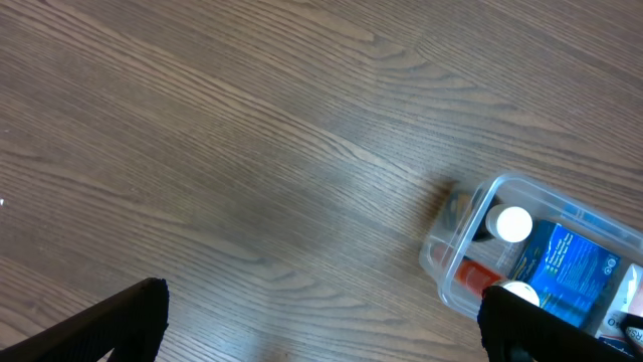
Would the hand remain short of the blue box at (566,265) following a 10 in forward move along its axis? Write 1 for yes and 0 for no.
0
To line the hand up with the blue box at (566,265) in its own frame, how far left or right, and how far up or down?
10.3 in right / 6.4 in down
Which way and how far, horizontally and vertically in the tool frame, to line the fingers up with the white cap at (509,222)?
5.9 in right / 2.9 in down
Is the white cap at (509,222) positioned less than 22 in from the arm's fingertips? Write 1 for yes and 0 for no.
1
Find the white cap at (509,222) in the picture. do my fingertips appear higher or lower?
lower
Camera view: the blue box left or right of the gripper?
right
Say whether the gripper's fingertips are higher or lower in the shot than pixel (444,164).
lower
